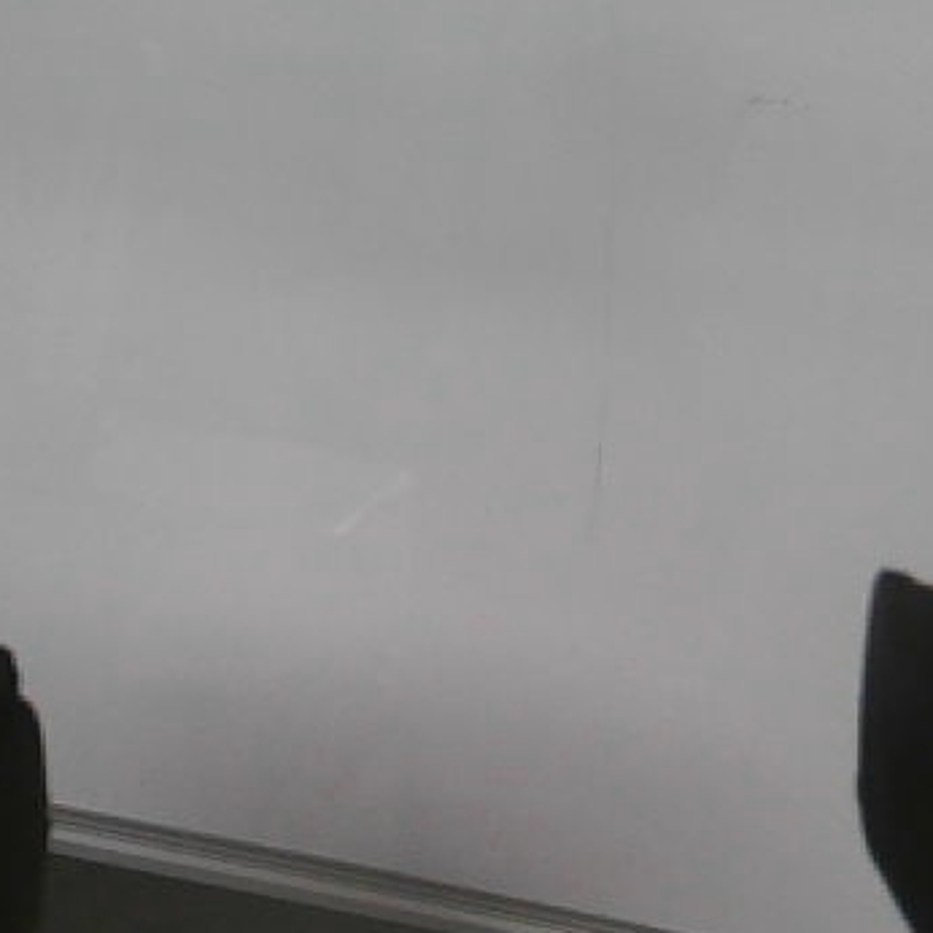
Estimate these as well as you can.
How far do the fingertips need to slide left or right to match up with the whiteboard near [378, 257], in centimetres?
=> 1.8 centimetres left
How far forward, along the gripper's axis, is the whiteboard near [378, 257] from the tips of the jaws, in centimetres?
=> 20.6 centimetres
